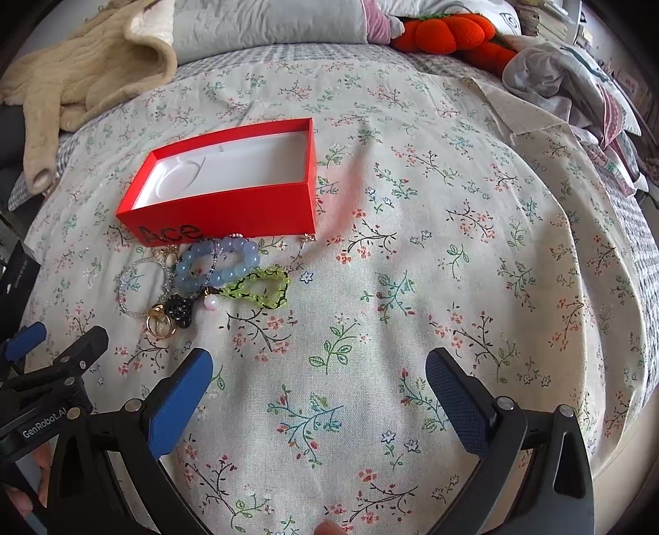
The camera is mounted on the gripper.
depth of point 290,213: 7 inches
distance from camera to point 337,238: 8 inches
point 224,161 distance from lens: 8 inches
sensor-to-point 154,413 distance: 2 inches
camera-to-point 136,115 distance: 14 inches
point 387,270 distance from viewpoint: 8 inches
